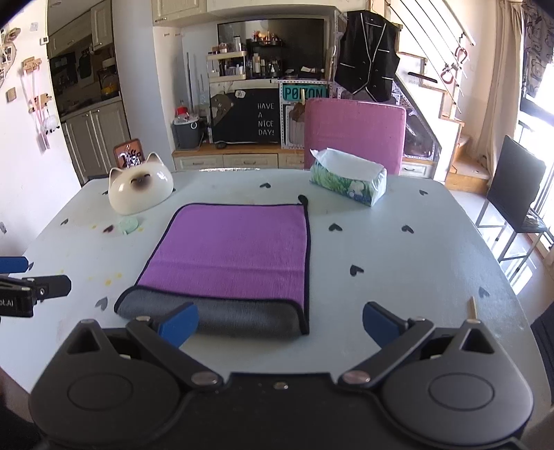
Query: Given pixel [150, 273] and pixel [481, 220], return the one closer to the camera. Answer in a sentence.
Result: Pixel [150, 273] is closest.
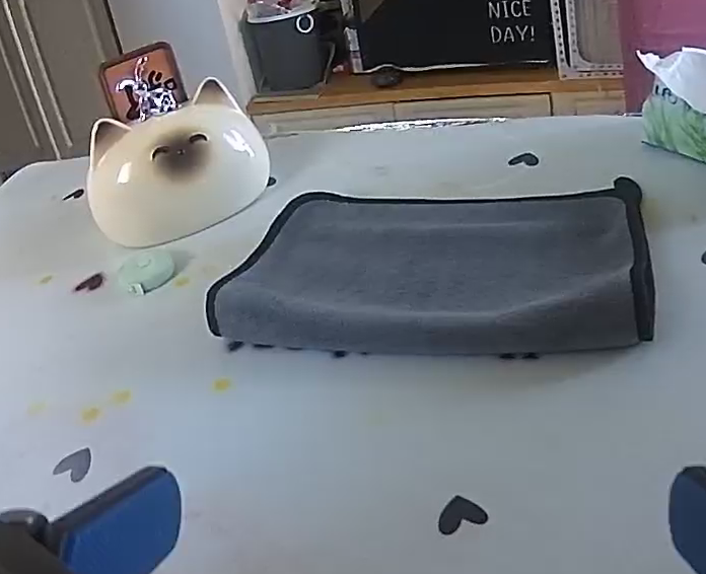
Query: Given pixel [380, 23] and pixel [244, 328], return the one closer to the camera. Answer in a sentence.
Result: Pixel [244, 328] is closest.
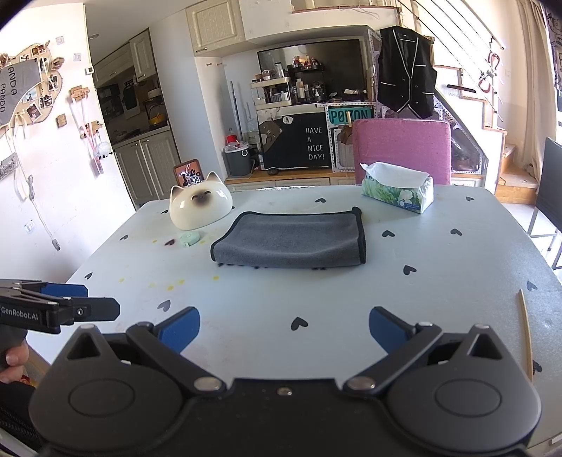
Query: Given pixel [202, 160] and pixel [470, 141], return the one closer to the camera. Answer in a sentence.
Result: Pixel [470, 141] is closest.
